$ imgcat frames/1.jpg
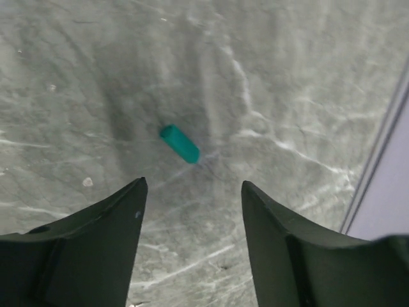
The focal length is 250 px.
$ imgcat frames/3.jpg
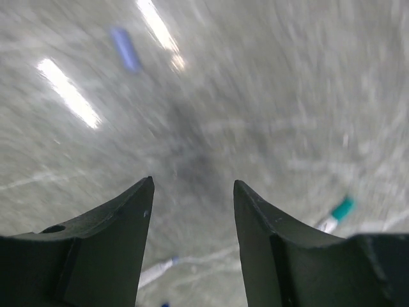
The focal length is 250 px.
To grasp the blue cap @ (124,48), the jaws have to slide left.
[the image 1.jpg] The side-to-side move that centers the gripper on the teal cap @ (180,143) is 1.0 centimetres left.
